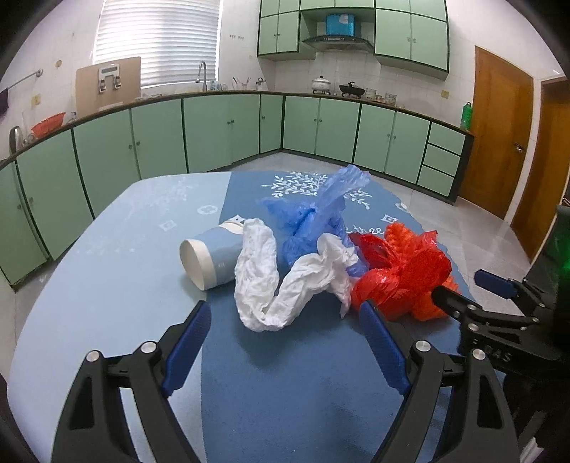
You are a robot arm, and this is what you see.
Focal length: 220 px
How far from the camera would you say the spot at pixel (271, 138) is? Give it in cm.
233.0 cm.

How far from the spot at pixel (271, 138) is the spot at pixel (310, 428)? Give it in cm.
259.8 cm.

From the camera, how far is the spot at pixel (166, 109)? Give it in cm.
119.4 cm.

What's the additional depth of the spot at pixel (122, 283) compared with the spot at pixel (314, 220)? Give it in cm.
3.4 cm.

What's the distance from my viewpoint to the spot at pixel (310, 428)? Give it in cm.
10.6 cm.

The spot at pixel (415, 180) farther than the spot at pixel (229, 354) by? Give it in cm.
170.0 cm.

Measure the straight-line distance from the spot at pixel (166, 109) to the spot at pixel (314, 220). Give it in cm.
165.4 cm.

